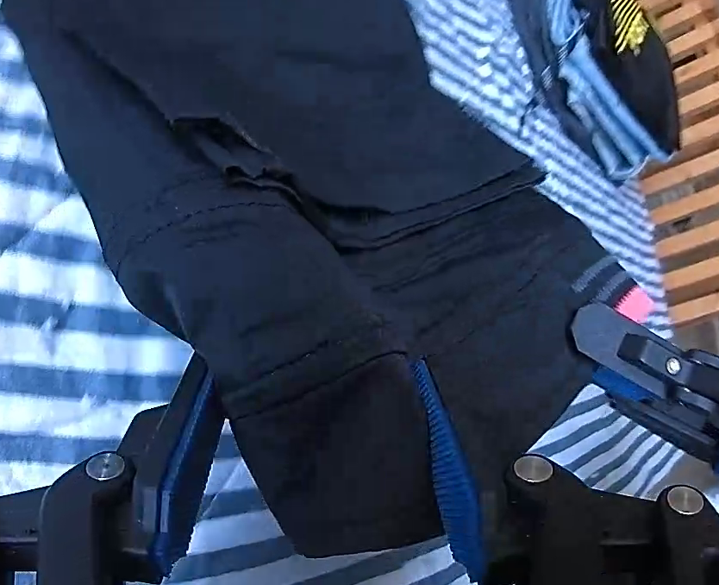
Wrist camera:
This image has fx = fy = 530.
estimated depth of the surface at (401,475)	12.7cm
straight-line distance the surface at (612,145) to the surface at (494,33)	22.1cm
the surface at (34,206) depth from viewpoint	16.3cm
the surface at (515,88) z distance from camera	46.4cm
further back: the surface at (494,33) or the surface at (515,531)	the surface at (494,33)
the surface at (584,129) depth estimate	55.2cm
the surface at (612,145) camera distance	57.4cm
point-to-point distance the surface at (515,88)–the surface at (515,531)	47.1cm
